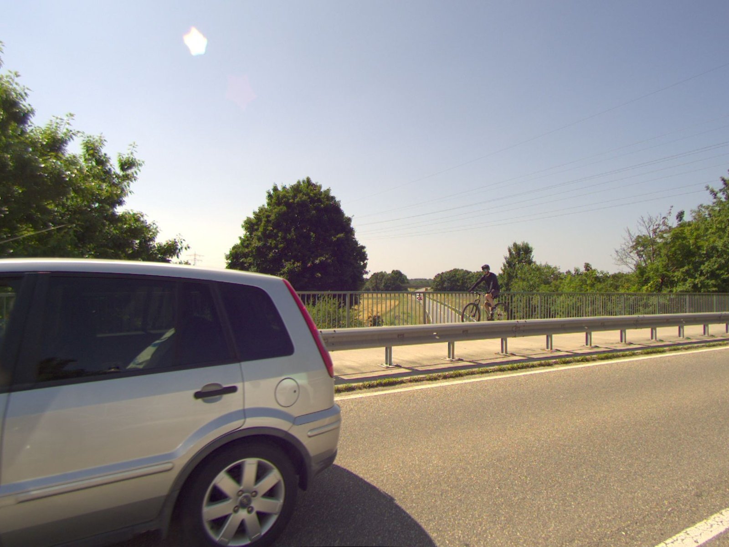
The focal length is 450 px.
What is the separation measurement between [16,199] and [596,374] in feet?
39.1

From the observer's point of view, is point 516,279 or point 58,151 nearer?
point 58,151

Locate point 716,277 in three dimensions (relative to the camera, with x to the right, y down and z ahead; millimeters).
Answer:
(19087, 231, 24837)

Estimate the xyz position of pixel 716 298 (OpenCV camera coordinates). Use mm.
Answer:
(19813, 1364, 25819)

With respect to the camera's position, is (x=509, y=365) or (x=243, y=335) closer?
(x=243, y=335)

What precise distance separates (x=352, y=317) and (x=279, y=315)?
0.49 meters

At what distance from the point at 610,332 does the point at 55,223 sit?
1451 cm

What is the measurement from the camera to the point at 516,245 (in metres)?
66.5

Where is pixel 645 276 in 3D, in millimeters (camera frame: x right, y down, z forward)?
(17078, 173, 27764)

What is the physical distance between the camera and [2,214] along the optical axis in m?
9.47

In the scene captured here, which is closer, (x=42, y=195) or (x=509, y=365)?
(x=509, y=365)

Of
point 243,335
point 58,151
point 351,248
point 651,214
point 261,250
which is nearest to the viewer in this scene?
point 243,335

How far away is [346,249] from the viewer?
42677 mm

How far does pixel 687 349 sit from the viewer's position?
9.74 metres

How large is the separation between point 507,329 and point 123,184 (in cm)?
1185

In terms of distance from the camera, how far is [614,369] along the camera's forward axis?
24.3ft

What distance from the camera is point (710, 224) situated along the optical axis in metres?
29.1

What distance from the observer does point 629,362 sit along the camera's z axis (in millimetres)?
8089

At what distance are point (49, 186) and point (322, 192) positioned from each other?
107ft

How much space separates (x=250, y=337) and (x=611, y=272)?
3393 centimetres

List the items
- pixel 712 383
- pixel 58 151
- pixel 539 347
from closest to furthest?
pixel 712 383
pixel 539 347
pixel 58 151

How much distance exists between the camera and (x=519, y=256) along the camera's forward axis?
65.3 m

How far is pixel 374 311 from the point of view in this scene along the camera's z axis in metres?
2.82
